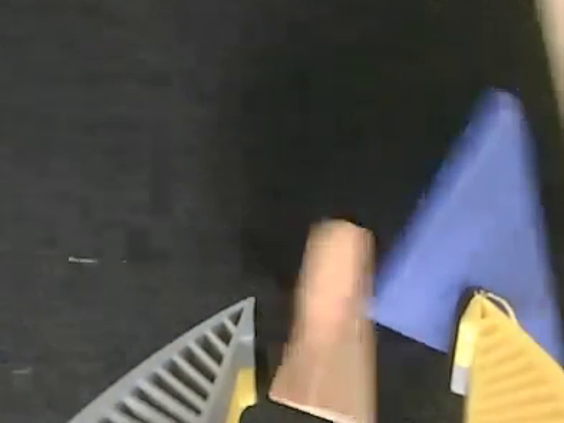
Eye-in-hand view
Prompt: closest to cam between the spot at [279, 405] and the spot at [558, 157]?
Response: The closer one is the spot at [558, 157].

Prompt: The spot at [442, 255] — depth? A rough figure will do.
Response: The camera is 119 millimeters from the spot at [442, 255].

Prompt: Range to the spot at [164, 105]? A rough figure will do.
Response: The camera is 113 millimeters from the spot at [164, 105].

